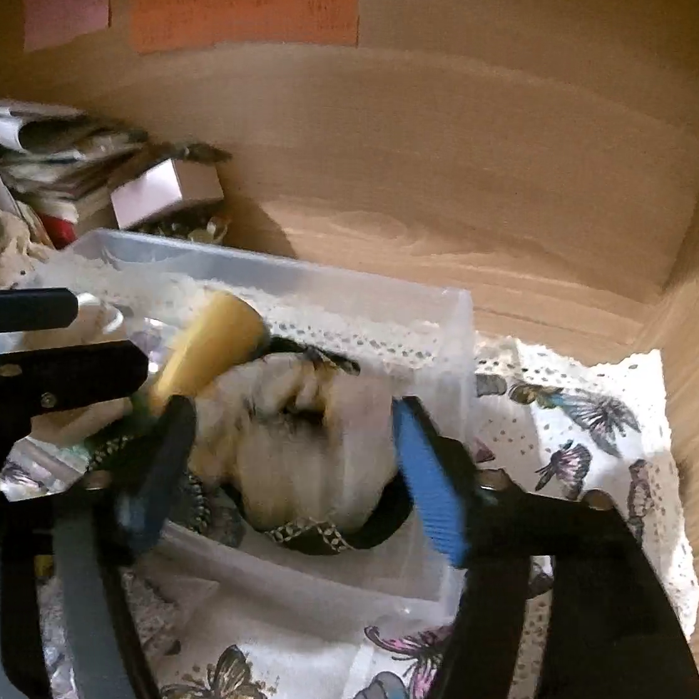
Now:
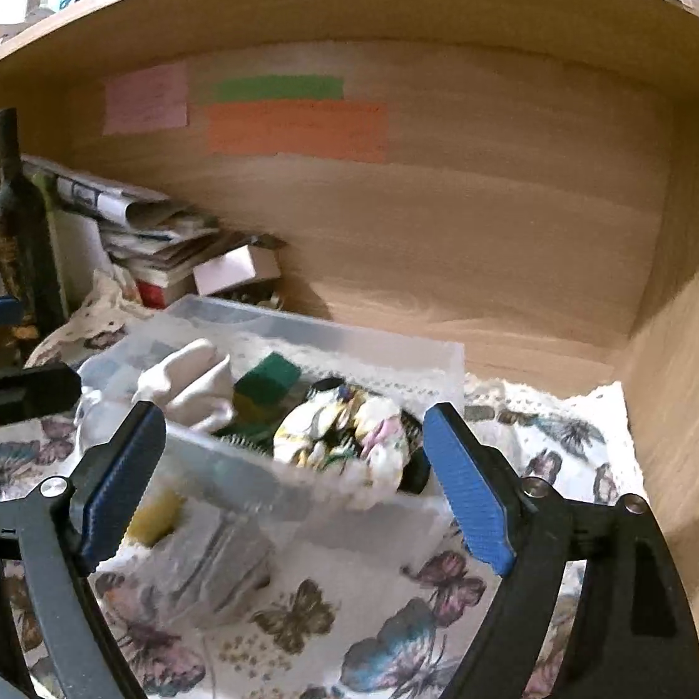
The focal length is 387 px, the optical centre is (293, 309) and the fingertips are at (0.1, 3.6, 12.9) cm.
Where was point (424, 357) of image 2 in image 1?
[413, 306]
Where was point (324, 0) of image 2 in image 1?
out of view
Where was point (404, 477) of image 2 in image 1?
[384, 498]
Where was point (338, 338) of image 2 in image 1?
[297, 279]
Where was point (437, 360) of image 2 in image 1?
[430, 311]
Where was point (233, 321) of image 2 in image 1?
[155, 260]
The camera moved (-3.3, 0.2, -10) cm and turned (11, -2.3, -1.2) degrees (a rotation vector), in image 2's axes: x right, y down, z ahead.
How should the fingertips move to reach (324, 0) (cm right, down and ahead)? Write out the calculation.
Match in image 1: out of view, so can't triangulate
Depth ≈ 20.7 cm
Right of the camera ≈ 2.2 cm
Down from the camera ≈ -21.7 cm
Offset = (right, down, depth) - fingertips = (2.2, -21.7, 20.7) - (0.1, 3.6, 12.9) = (2.1, -25.3, 7.8) cm
If I closed now, would that point be between the fingertips? no
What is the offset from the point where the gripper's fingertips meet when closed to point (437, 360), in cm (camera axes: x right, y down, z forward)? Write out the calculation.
Match in image 1: (430, 311)
Lens distortion: too large to triangulate
Depth ≈ 31.2 cm
Right of the camera ≈ 12.2 cm
Down from the camera ≈ 4.4 cm
Offset = (right, down, depth) - fingertips = (12.2, 4.4, 31.2) - (0.1, 3.6, 12.9) = (12.1, 0.8, 18.3) cm
If I closed now, would that point be between the fingertips? no
